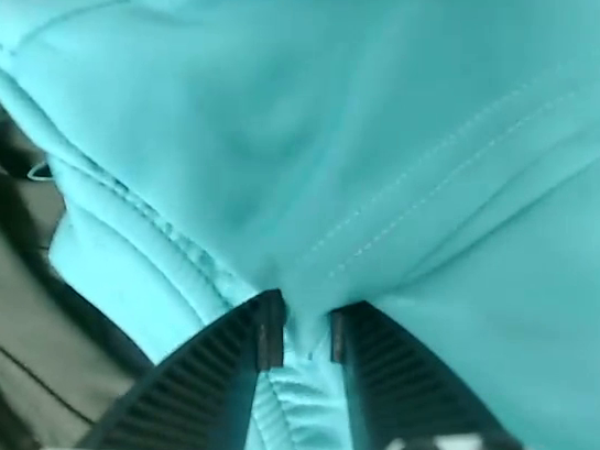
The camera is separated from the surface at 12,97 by 107 mm.
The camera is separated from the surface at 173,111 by 108 mm.
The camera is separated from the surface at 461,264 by 120 mm.
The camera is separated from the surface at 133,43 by 103 mm.
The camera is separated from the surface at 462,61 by 107 mm.
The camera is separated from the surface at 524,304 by 121 mm.
